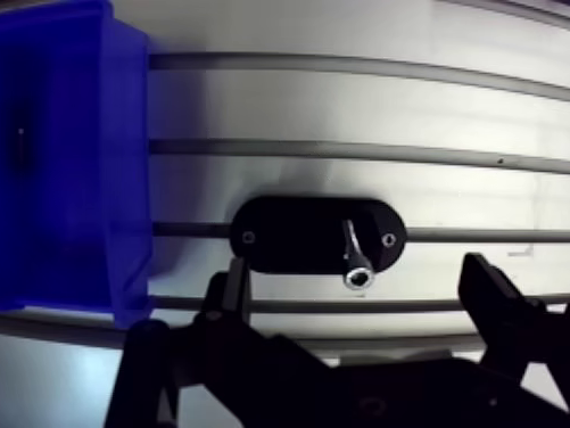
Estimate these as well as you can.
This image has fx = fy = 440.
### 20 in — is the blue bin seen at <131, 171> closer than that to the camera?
yes

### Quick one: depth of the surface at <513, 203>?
10.2 in

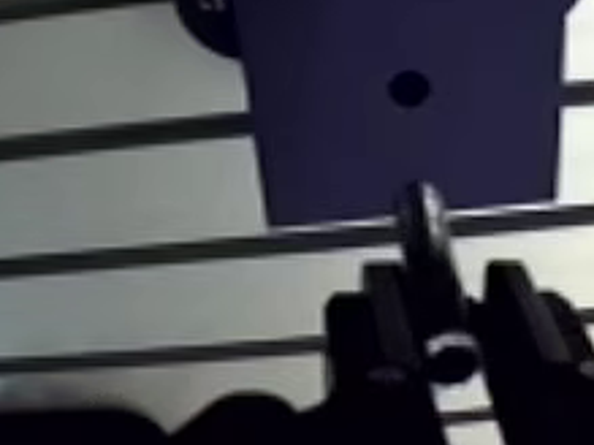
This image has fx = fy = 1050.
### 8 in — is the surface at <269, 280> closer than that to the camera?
no

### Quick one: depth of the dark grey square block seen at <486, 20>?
9.0 in

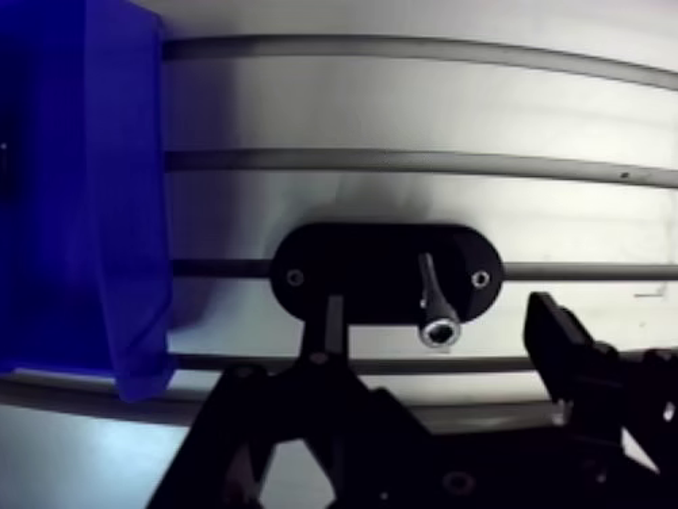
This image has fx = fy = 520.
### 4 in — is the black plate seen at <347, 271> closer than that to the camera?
no

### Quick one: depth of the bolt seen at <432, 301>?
7.6 in

